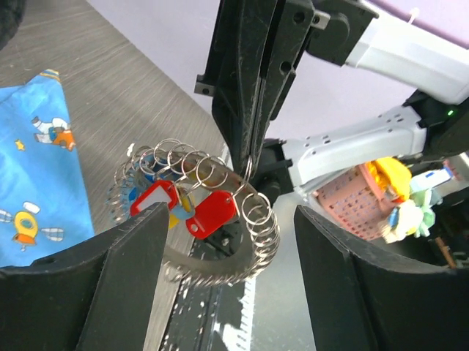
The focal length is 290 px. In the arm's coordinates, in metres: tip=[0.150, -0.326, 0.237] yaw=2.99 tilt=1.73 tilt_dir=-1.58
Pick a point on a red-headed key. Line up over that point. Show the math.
Red-headed key: pixel (217, 208)
Going straight down, the gripper lands at: (66, 339)
Gap right in the picture ≈ 0.014 m
Gap up in the picture ≈ 0.032 m
Picture right, in the arm's axes = (cos(yaw), sin(yaw)) = (cos(2.99), sin(2.99)) = (-0.989, 0.151)
Picture up, in the arm's axes = (-sin(yaw), cos(yaw)) = (-0.151, -0.989)
Move = gap right × picture right + gap up × picture up = 0.014 × (-0.989, 0.151) + 0.032 × (-0.151, -0.989) = (-0.019, -0.030) m
Goal = tip + move = (0.150, -0.326) + (-0.019, -0.030) = (0.131, -0.356) m
Distance to move = √((-0.019)² + (-0.030)²) = 0.036 m
Lined up to begin with (within 0.02 m)? 0.036 ≥ 0.02, so no
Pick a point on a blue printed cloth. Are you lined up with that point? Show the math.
Blue printed cloth: pixel (45, 210)
Going straight down, the gripper lands at: (66, 339)
Gap right in the picture ≈ -0.075 m
Gap up in the picture ≈ 0.098 m
Picture right, in the arm's axes = (cos(yaw), sin(yaw)) = (cos(2.99), sin(2.99)) = (-0.989, 0.151)
Picture up, in the arm's axes = (-sin(yaw), cos(yaw)) = (-0.151, -0.989)
Move = gap right × picture right + gap up × picture up = -0.075 × (-0.989, 0.151) + 0.098 × (-0.151, -0.989) = (0.059, -0.108) m
Goal = tip + move = (0.150, -0.326) + (0.059, -0.108) = (0.209, -0.434) m
Distance to move = √(0.059² + (-0.108)²) = 0.123 m
Lined up (within 0.02 m)? 0.123 ≥ 0.02, so no
